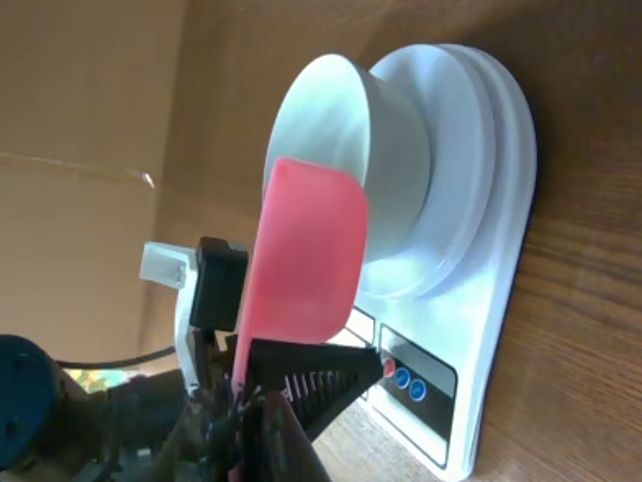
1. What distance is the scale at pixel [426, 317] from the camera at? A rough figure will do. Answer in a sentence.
The scale at pixel [426, 317] is at a depth of 28 centimetres.
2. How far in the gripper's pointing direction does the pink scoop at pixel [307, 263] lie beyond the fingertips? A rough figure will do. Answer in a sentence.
Along the gripper's pointing direction, the pink scoop at pixel [307, 263] lies ahead of the fingertips by 3 centimetres.
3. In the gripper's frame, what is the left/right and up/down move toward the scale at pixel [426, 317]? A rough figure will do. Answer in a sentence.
To center the scale at pixel [426, 317] on the tool axis, the gripper moves 9 centimetres right and 9 centimetres down.
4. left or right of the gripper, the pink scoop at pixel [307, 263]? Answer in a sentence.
Aligning the TCP with the pink scoop at pixel [307, 263] requires a shift to the right.
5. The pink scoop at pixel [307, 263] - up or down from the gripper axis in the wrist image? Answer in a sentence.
Per the wrist feed, pointing the jaws at the pink scoop at pixel [307, 263] needs a move up.
